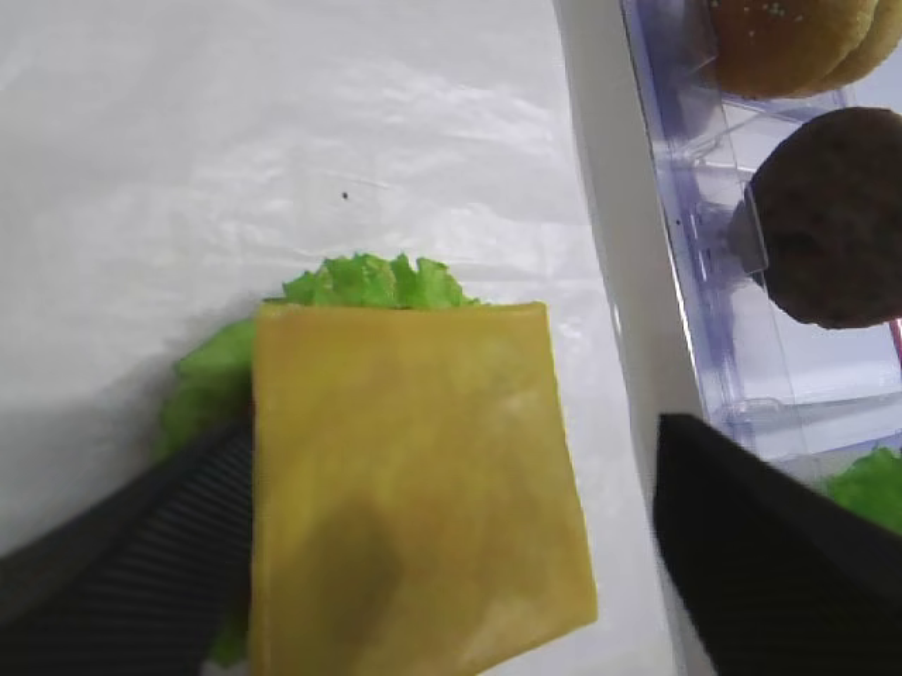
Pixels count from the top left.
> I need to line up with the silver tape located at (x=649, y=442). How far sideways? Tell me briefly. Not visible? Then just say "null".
null
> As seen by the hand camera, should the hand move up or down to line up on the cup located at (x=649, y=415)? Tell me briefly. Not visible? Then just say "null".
null
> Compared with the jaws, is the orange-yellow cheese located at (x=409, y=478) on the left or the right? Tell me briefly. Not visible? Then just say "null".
With the gripper as reference, the orange-yellow cheese located at (x=409, y=478) sits to the left.
